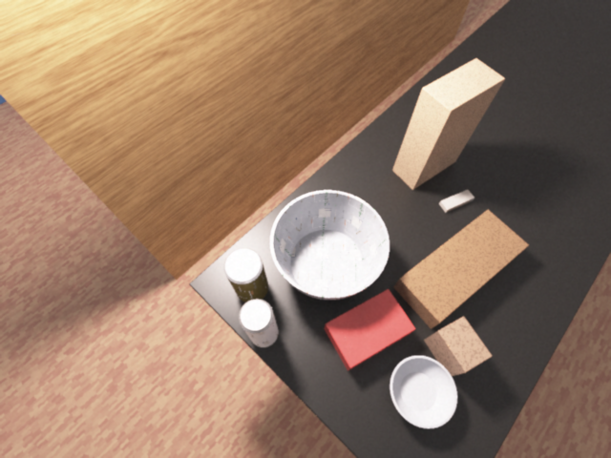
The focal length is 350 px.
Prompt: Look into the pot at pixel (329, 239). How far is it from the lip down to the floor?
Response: 10.2 cm.

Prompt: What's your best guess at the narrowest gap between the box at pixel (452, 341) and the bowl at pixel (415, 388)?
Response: 0.8 cm.

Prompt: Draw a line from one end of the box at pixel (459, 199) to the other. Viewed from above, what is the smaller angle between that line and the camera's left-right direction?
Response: 25 degrees.

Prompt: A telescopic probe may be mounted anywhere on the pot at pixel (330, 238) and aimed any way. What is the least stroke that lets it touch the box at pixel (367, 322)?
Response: 2.3 cm.

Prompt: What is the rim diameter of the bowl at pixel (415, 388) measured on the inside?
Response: 10.3 cm.

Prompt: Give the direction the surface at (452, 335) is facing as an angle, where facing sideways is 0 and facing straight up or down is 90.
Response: 90 degrees.

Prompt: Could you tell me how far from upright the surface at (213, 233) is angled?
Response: 0 degrees.

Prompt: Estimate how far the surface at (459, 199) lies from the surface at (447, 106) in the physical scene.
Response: 25.3 cm.

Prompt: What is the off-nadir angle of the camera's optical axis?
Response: 28 degrees.

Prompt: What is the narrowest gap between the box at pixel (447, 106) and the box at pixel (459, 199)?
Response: 6.2 cm.

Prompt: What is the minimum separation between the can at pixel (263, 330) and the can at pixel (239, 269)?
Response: 3.4 cm.

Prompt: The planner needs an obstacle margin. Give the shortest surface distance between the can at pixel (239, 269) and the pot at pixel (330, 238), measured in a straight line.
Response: 1.9 cm.

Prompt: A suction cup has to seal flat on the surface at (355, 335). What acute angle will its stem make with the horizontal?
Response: 90 degrees.

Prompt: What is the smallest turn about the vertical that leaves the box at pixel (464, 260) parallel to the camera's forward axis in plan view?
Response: 53 degrees.

